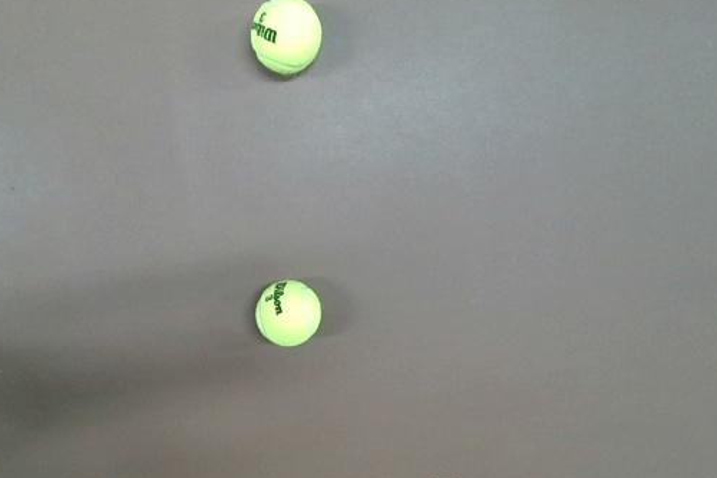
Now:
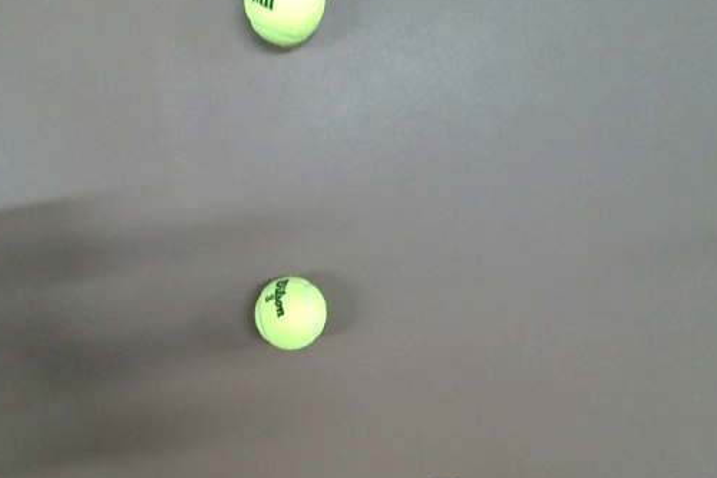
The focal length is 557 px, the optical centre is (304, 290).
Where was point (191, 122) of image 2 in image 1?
[202, 141]
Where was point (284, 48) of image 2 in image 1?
[285, 76]
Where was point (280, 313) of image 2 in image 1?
[278, 312]
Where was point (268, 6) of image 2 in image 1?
[272, 40]
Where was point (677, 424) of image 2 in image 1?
[650, 426]
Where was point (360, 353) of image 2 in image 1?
[352, 354]
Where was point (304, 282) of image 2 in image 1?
[301, 284]
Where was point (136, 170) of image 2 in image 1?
[152, 182]
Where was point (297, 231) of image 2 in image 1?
[295, 240]
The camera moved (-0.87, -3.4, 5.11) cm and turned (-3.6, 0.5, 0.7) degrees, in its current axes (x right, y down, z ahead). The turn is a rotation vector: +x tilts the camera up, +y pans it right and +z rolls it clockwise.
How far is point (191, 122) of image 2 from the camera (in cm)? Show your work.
Match in image 1: (202, 141)
Lens distortion: small
Corrected for the turn = (202, 141) rotated by (3.6, -0.5, -0.7) degrees = (193, 104)
Shift in y = 104 - 122 = -18 px
Pixels from centre = 104 - 290 = -186 px
Depth = (focal length * move down - pixels from centre * move ahead) / shift = (557 * (-3.4) - (-186) * 5.11) / (-18) = (-1893.8 - (-950.46)) / (-18) = -943.34 / (-18) = 52.4 cm
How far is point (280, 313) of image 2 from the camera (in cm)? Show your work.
Match in image 1: (278, 312)
Lens distortion: small
Corrected for the turn = (278, 312) rotated by (3.6, -0.5, -0.7) degrees = (273, 277)
Shift in y = 277 - 313 = -36 px
Pixels from centre = 277 - 290 = -13 px
Depth = (focal length * move down - pixels from centre * move ahead) / shift = (557 * (-3.4) - (-13) * 5.11) / (-36) = (-1893.8 - (-66.43)) / (-36) = -1827.37 / (-36) = 50.8 cm
